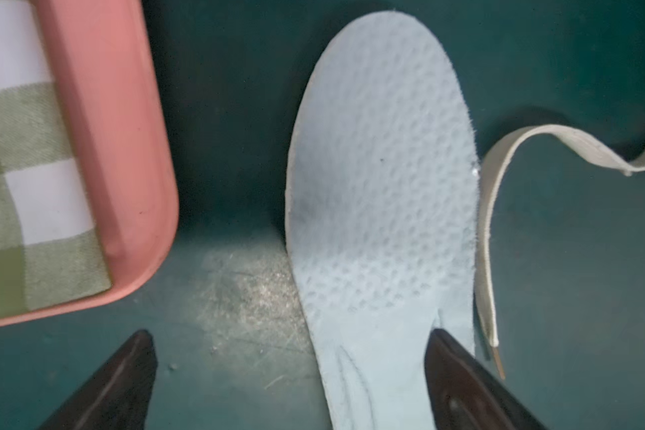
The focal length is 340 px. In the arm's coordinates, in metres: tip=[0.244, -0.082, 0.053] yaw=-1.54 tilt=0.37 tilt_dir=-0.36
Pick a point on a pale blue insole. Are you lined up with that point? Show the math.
Pale blue insole: at (378, 186)
Spot straight below the gripper: (271, 281)
Error right in the picture ≈ 0.042 m
Error up in the picture ≈ 0.037 m
Picture right, in the arm's axes = (cos(yaw), sin(yaw)) = (cos(-1.54), sin(-1.54)) = (0.031, -1.000)
Picture up, in the arm's axes = (-sin(yaw), cos(yaw)) = (1.000, 0.031)
Move = error right * picture right + error up * picture up = 0.042 * (0.031, -1.000) + 0.037 * (1.000, 0.031) = (0.038, -0.041) m
New position = tip + move = (0.244, -0.082) + (0.038, -0.041) = (0.282, -0.123) m
Distance to move = sqrt(0.038^2 + (-0.041)^2) = 0.056 m
Lined up (within 0.02 m)? 0.056 >= 0.02, so no
